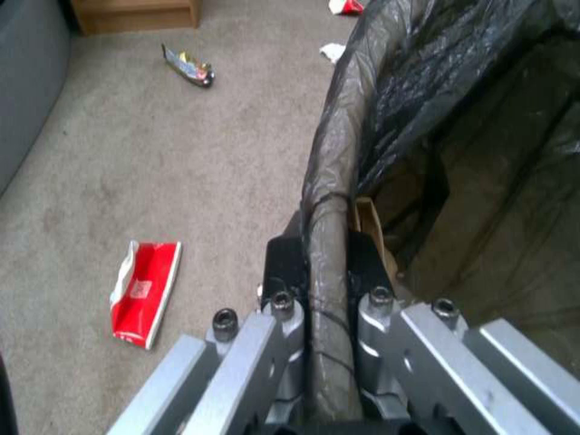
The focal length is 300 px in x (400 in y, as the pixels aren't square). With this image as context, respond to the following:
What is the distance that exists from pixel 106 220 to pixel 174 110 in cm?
29.2

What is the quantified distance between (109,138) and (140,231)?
26.0cm

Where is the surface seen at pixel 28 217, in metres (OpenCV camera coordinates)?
(-0.528, -0.011, 0.600)

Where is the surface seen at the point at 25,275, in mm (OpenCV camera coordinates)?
(-479, 68, 539)

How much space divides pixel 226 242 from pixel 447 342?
1.728 feet

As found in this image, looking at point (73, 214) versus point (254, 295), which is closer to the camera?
point (254, 295)

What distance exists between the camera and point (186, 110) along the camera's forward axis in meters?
0.783

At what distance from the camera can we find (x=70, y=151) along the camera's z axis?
27.46 inches

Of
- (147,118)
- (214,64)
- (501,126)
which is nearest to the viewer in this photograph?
(501,126)

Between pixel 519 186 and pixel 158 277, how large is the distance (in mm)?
512

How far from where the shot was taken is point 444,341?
0.250 ft

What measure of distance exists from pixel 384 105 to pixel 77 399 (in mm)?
525

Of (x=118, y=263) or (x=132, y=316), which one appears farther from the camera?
(x=118, y=263)

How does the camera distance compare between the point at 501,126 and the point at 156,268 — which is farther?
the point at 156,268

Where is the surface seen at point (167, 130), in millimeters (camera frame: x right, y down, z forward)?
(-301, -176, 739)

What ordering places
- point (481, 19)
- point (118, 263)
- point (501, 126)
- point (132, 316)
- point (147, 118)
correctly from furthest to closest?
point (147, 118), point (118, 263), point (132, 316), point (501, 126), point (481, 19)

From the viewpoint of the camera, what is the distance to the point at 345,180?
0.123 meters

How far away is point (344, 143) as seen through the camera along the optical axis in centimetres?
12.6

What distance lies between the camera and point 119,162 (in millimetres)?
682

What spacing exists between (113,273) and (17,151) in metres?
0.358

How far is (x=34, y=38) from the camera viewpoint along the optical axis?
719mm

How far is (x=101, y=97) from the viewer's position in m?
0.803

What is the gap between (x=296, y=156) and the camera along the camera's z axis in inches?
27.52
